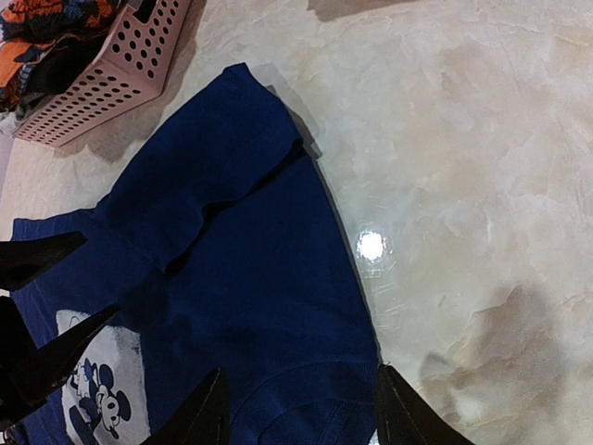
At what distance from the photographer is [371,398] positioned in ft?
0.472

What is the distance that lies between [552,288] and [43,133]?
53.6 centimetres

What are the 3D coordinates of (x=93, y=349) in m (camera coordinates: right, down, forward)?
(-0.202, 0.127, 0.249)

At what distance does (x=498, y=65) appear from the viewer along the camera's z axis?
5.86 inches

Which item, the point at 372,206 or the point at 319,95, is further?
the point at 319,95

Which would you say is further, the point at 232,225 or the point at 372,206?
the point at 232,225

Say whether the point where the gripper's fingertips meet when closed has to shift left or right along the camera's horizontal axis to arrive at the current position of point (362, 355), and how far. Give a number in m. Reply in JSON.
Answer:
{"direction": "right", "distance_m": 0.032}

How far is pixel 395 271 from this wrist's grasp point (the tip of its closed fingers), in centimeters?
8.4

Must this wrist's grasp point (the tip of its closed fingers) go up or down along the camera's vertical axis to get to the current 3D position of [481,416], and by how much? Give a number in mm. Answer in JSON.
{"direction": "down", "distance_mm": 46}

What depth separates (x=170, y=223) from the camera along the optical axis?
0.226 metres

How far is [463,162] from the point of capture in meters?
0.151

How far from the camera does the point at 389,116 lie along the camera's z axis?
174mm

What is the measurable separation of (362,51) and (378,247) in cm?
13.2

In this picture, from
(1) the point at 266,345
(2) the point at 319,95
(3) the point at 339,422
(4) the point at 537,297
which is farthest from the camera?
(2) the point at 319,95

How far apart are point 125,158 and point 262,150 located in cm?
17.8

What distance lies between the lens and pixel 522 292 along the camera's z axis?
0.126 metres

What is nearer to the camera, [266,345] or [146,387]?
[266,345]

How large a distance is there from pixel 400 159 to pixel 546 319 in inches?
4.56

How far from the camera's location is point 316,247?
0.173 metres

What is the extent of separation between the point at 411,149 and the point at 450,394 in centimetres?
13.2

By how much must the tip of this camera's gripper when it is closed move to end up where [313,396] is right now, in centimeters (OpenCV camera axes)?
(0.7, 4.4, 6.3)

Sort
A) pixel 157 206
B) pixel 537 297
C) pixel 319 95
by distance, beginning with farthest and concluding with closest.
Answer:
pixel 157 206 → pixel 319 95 → pixel 537 297

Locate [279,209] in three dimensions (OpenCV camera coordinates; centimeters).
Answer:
(-1.1, -0.7, 18.7)

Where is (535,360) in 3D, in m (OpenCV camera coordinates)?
(0.117, 0.068, 0.115)

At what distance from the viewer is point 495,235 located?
0.451 feet

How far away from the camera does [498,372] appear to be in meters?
0.122

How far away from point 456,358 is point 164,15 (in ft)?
1.243
